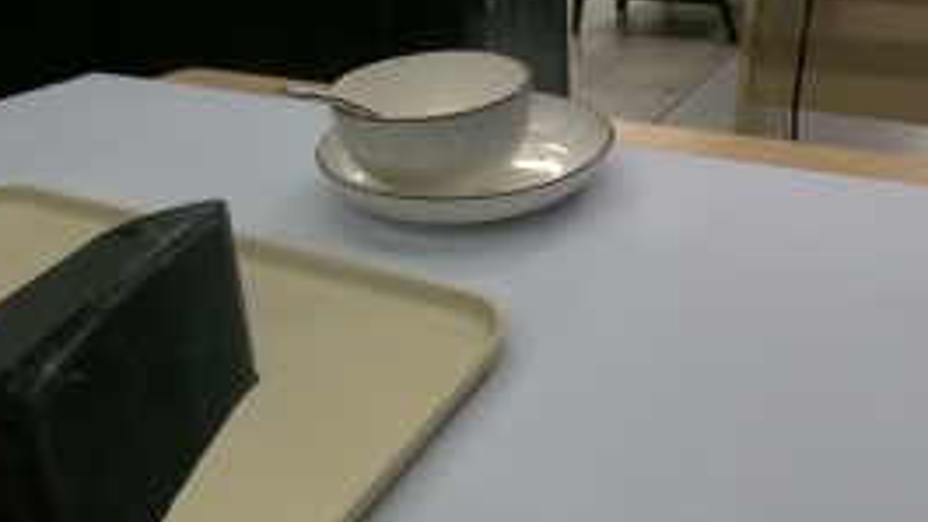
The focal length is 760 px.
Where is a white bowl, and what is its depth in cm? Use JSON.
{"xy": [442, 127], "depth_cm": 38.5}
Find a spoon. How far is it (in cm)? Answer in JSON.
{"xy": [365, 113], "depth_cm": 38.9}
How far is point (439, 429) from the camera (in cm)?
28.9
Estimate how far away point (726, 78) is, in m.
2.938
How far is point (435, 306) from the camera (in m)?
0.350
